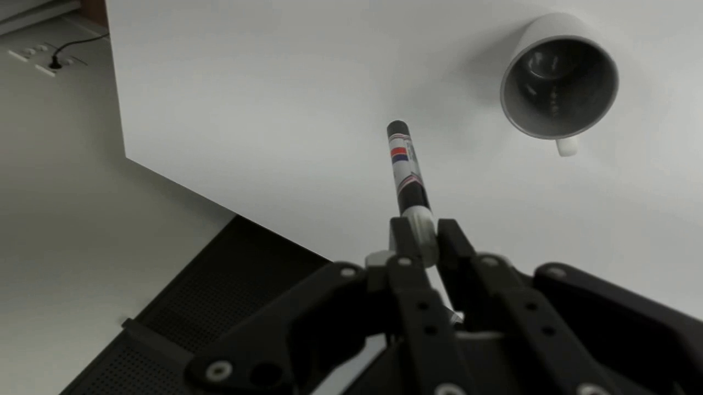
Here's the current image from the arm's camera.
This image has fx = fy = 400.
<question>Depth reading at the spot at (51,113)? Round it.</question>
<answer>It's roughly 128 centimeters from the lens.</answer>
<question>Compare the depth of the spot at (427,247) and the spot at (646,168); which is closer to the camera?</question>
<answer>Pretty sure it's the spot at (427,247).</answer>
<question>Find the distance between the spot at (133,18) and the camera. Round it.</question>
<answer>59 centimeters, roughly.</answer>
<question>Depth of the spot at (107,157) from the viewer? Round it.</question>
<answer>I'd say 122 centimeters.</answer>
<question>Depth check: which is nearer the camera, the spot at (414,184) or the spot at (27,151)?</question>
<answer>The spot at (414,184) is nearer the lens.</answer>
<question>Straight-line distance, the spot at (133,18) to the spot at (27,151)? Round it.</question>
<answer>84 centimeters or so.</answer>
